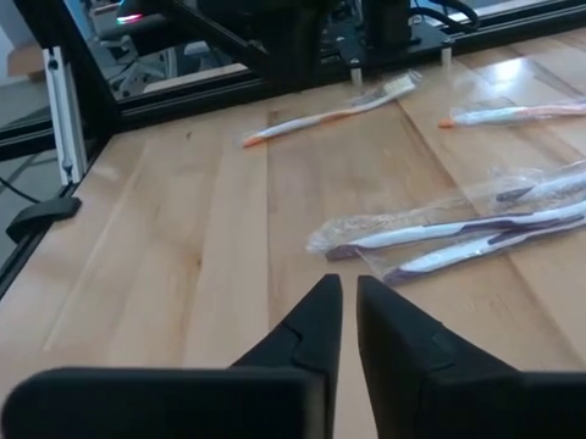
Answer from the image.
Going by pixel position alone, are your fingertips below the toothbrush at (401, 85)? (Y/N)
Y.

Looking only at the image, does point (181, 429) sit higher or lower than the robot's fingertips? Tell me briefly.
In the image, point (181, 429) appears lower than the robot's fingertips.

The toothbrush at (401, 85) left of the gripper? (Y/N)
N

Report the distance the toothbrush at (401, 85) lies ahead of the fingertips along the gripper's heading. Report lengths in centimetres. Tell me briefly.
Around 35.0 cm forward.

